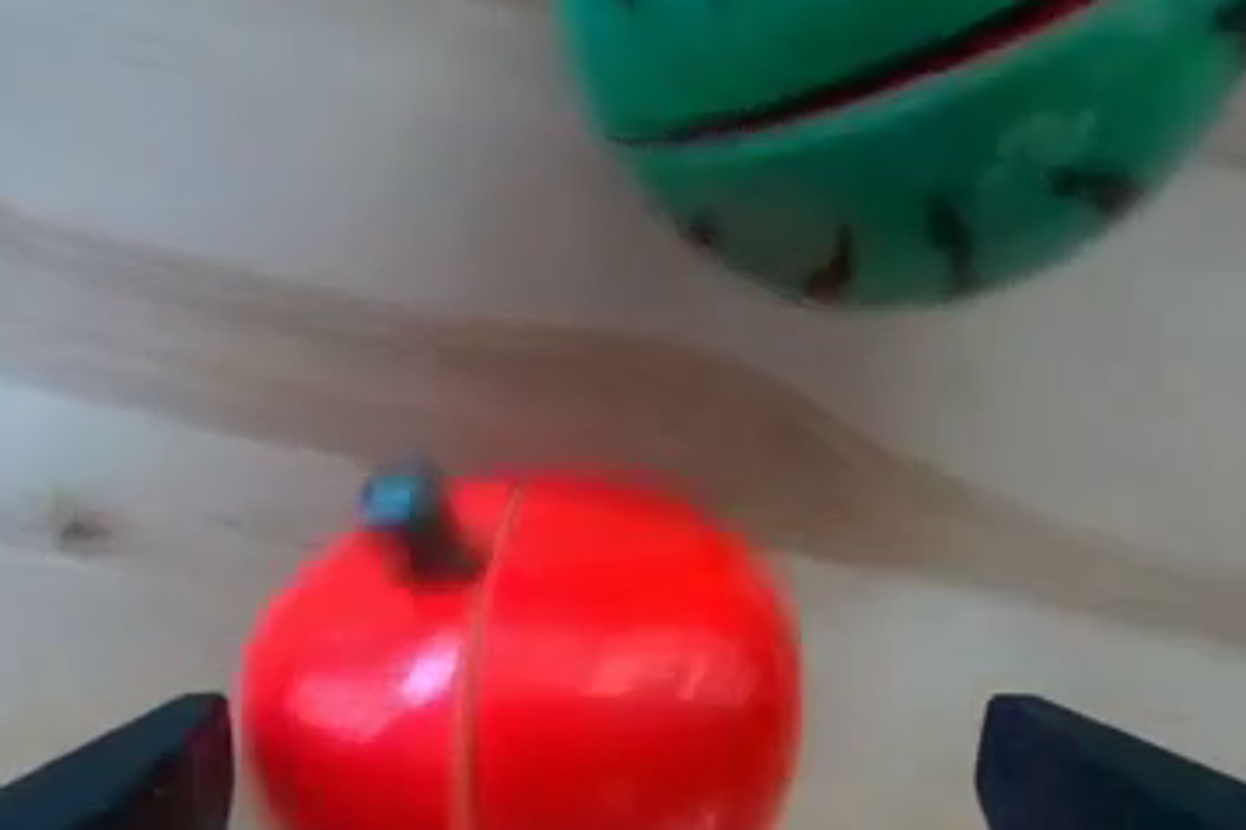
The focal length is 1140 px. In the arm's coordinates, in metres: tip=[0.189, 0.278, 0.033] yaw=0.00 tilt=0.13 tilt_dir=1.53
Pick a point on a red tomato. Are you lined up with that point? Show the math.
Red tomato: at (519, 719)
Where the gripper would land: (635, 754)
Offset right in the picture ≈ -0.011 m
Offset up in the picture ≈ 0.004 m
Picture right, in the arm's axes = (cos(yaw), sin(yaw)) = (cos(0.00), sin(0.00)) = (1.000, 0.000)
Picture up, in the arm's axes = (-sin(yaw), cos(yaw)) = (0.000, 1.000)
Move = offset right × picture right + offset up × picture up = -0.011 × (1.000, 0.000) + 0.004 × (0.000, 1.000) = (-0.011, 0.004) m
Goal = tip + move = (0.189, 0.278) + (-0.011, 0.004) = (0.178, 0.282) m
Length of the move = √((-0.011)² + 0.004²) = 0.012 m
Lined up (within 0.02 m)? 0.012 < 0.02, so yes
